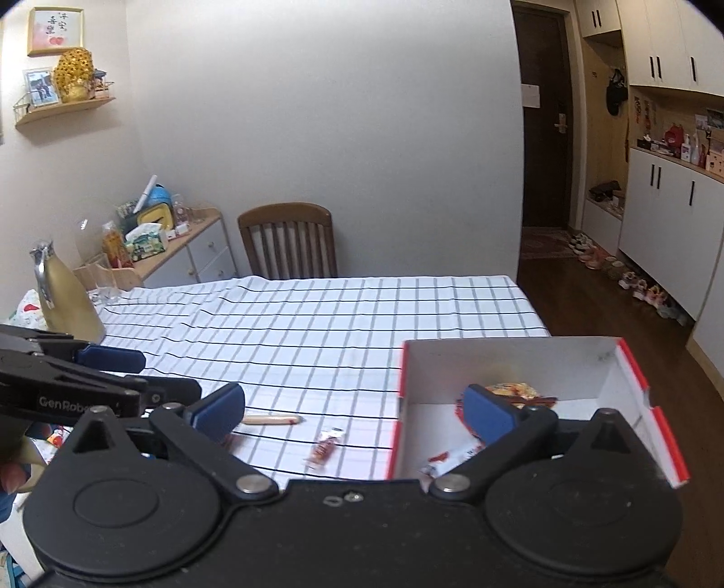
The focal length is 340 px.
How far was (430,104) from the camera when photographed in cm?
102.0

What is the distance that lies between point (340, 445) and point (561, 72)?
3.124m

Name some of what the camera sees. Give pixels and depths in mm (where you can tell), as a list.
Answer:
- glass (107, 290)
- gold jug (64, 294)
- side cabinet (181, 253): 1054 mm
- small wrapped snack (326, 448): 359 mm
- tan stick snack (270, 419): 408 mm

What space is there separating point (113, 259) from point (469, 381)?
1.026 m

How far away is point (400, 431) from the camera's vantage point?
282mm

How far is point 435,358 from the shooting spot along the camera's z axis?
36.6 cm

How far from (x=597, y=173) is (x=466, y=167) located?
200.2 centimetres

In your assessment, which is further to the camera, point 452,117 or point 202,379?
point 452,117

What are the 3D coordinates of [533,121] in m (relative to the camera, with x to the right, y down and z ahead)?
(1.460, -1.545, 2.175)

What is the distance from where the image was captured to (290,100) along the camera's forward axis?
3.449ft

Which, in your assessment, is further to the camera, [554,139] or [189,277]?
[554,139]

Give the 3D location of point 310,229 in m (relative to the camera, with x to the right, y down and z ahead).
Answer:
(-0.173, -0.308, 1.270)

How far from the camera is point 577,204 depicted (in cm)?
237.1

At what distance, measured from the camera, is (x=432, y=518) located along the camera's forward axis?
0.048m

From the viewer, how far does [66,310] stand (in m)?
0.535

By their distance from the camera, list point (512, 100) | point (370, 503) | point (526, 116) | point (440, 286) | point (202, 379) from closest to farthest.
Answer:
point (370, 503) → point (202, 379) → point (440, 286) → point (512, 100) → point (526, 116)

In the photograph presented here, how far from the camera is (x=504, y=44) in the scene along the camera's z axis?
842 millimetres

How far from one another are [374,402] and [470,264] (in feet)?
3.502
